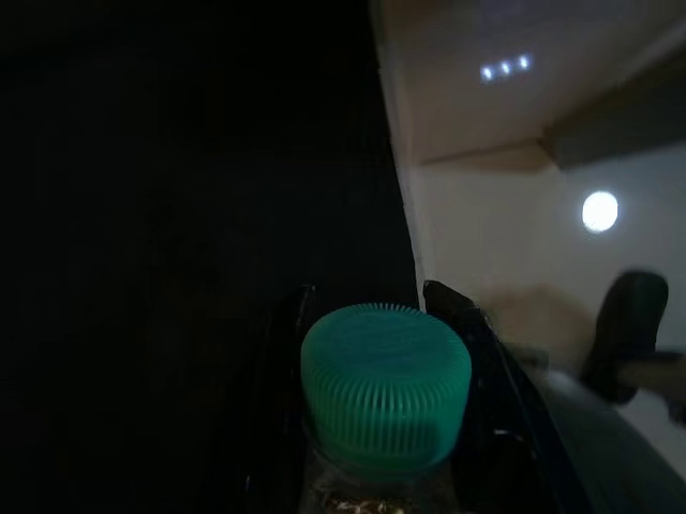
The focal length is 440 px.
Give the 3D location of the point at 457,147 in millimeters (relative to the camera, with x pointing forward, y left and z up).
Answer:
(625, -157, 155)

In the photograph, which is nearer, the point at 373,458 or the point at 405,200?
the point at 373,458

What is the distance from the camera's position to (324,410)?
6.5cm

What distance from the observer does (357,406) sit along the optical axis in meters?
0.062

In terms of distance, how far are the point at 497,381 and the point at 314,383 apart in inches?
1.22

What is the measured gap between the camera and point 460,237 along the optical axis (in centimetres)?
63.6

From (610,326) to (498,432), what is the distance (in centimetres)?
62.6

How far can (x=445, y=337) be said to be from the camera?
0.237 feet

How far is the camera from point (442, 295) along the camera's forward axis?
97 millimetres

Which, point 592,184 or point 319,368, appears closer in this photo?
point 319,368

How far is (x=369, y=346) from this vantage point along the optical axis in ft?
0.230

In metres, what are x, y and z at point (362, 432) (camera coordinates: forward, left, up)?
(0.062, -0.002, -0.025)

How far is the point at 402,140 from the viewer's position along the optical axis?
0.625 m

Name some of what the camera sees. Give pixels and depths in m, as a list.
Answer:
- green ribbed cap (386, 381): 0.063 m

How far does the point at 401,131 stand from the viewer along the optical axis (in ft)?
2.063

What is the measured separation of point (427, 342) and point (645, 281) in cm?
64.6

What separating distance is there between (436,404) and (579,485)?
0.023 m
